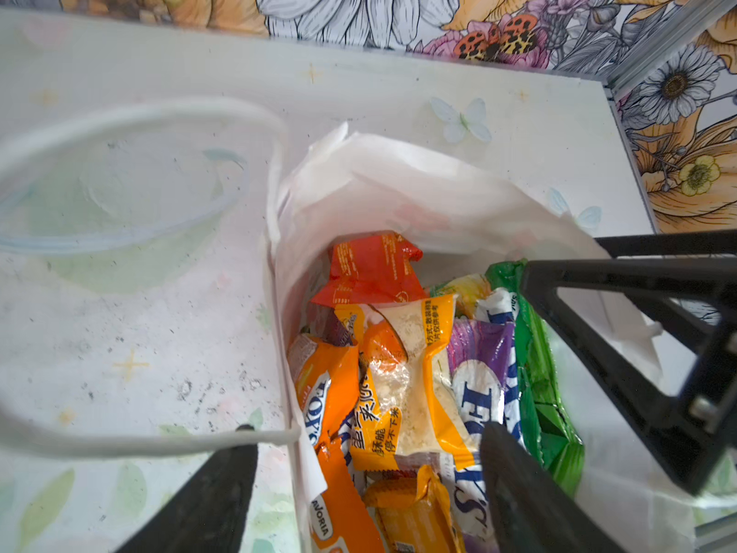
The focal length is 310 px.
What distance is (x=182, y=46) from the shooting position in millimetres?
432

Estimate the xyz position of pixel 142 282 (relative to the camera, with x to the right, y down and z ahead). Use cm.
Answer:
(-25.1, 0.6, 35.0)

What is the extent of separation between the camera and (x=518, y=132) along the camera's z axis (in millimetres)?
529

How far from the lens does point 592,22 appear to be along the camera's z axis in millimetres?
528

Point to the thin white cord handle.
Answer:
[83,445]

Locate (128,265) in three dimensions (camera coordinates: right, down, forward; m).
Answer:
(-0.268, -0.012, 0.351)

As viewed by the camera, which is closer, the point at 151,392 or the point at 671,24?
the point at 151,392

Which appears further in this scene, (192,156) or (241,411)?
(192,156)

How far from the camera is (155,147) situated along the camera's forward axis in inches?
15.33

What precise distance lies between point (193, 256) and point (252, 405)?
173 mm

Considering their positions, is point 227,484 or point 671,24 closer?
point 227,484

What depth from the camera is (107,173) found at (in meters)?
0.37

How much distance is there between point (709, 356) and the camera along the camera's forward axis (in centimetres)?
8.8

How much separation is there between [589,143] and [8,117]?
854mm

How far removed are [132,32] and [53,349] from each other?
0.40 metres

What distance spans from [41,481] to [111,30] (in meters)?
0.51

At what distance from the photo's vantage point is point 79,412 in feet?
1.02

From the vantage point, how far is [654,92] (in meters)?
0.60
